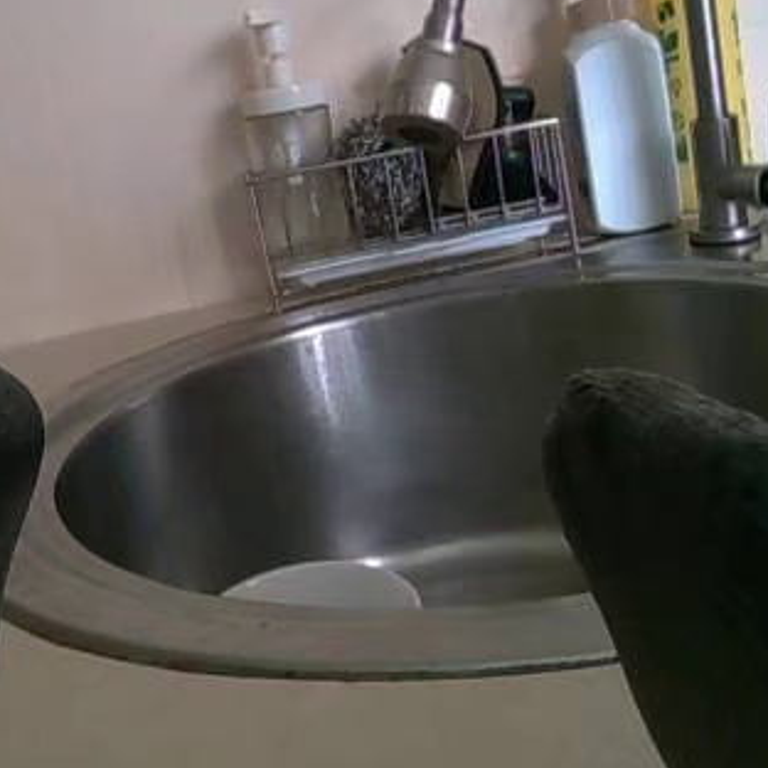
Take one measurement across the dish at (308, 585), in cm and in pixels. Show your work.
True span ≈ 9.7 cm
Edges: (232, 585), (414, 585)
Span in pixels = 414 − 232 = 182 px
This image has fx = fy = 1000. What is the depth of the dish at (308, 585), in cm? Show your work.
Distance = focal length × true span ÷ span in pixels = 1000 × 9.7 ÷ 182 = 53.3 cm
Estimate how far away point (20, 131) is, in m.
0.68
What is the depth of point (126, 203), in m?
0.69
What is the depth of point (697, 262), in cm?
55.8
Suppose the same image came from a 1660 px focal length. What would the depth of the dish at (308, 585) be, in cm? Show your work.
Distance = focal length × true span ÷ span in pixels = 1660 × 9.7 ÷ 182 = 88.5 cm
